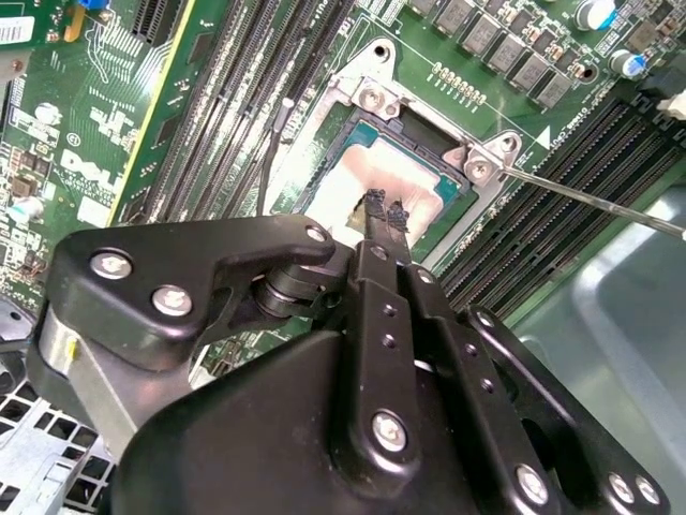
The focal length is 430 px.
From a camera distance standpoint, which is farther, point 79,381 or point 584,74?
point 584,74

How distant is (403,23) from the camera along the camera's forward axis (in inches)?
5.30

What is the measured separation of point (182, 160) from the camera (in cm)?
15.9

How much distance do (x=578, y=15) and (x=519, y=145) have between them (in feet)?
0.14

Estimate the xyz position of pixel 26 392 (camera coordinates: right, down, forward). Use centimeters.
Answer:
(-18.0, 7.8, 24.1)

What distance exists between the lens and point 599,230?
16.5cm

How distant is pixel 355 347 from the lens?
77mm

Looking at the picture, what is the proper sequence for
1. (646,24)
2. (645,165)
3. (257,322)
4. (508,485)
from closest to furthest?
(508,485), (257,322), (646,24), (645,165)

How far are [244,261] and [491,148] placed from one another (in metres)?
0.10

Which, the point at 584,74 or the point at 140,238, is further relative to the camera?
the point at 584,74

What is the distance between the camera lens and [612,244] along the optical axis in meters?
0.17

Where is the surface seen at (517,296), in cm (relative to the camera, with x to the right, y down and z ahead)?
(7.7, 1.8, 18.7)

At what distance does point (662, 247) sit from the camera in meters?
0.16

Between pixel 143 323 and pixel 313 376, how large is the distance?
1.15 inches

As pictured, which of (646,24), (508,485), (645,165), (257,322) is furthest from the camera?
(645,165)

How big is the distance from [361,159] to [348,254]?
43mm

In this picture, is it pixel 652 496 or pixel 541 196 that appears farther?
pixel 541 196

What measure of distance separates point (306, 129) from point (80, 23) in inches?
3.09

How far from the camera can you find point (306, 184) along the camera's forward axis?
163 mm

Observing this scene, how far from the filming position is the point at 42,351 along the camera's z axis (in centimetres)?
7.4

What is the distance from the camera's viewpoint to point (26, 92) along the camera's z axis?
0.501ft

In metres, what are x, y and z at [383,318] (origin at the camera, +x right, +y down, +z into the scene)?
(0.009, 0.013, 0.089)

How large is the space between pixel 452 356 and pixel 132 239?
6.7 centimetres
